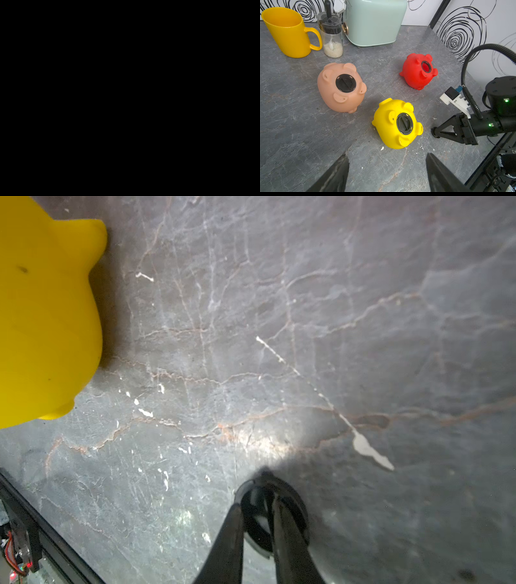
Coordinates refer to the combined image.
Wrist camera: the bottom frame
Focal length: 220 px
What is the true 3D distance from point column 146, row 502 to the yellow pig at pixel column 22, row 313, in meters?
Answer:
0.121
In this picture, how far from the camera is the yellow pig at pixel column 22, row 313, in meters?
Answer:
0.088
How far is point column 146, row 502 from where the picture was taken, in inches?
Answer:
5.9
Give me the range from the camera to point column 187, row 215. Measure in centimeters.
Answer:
10.0
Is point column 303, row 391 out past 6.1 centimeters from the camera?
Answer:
yes
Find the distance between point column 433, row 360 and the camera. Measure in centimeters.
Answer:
6.4
